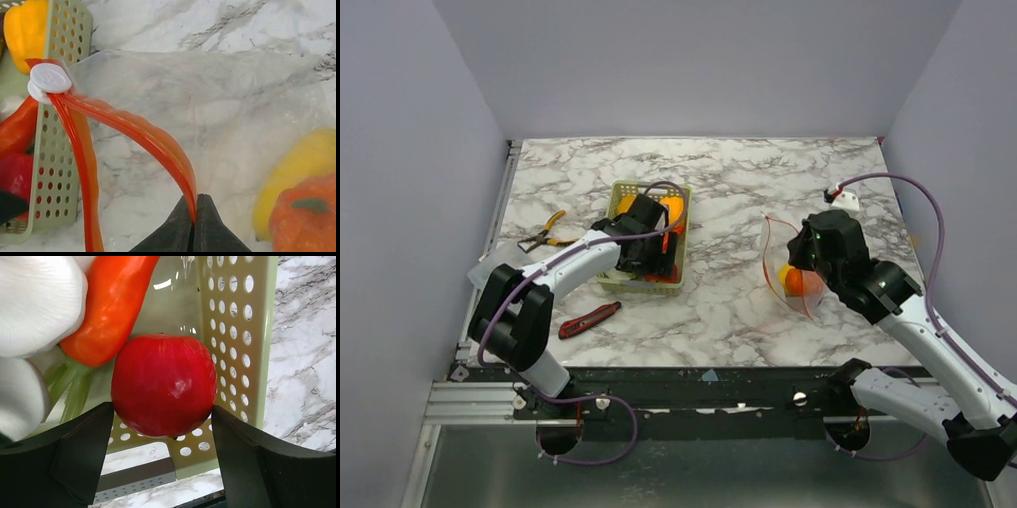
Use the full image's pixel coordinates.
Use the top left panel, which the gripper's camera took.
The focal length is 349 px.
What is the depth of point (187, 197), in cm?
12.3
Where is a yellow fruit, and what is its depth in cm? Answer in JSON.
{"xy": [302, 165], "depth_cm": 30.9}
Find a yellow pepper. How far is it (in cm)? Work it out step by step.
Pixel: (25, 25)
Edges: (22, 71), (26, 0)
Apparent size = √((26 - 22)² + (71 - 0)²) = 71 px
Physical size ≈ 7.9 cm
Depth = focal length × physical size / apparent size = 349 × 7.9 / 71 = 38.8 cm
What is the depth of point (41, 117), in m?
0.348
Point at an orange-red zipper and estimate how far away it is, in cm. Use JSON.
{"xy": [139, 133], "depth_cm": 13.9}
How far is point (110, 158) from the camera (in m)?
0.414
